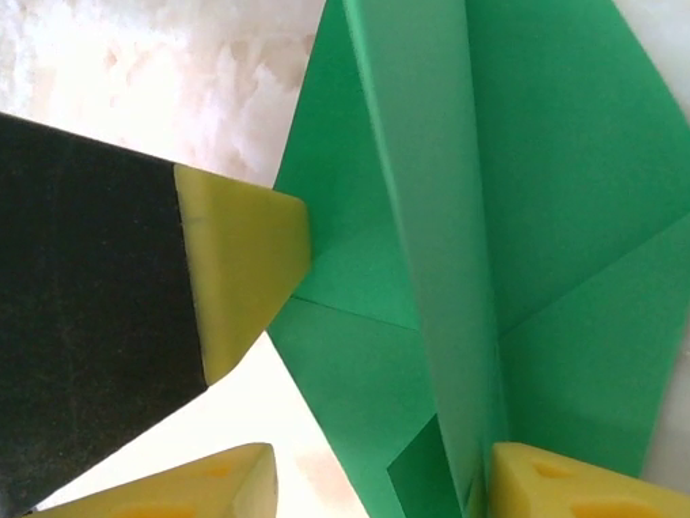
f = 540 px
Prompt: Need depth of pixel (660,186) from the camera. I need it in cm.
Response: 9.1 cm.

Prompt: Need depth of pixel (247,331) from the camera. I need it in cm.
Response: 8.3 cm.

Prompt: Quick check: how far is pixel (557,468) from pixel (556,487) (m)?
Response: 0.007 m.

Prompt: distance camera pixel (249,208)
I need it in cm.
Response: 8.8 cm.

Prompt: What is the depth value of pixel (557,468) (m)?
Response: 0.077 m.

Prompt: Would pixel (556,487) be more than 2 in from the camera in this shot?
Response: Yes.

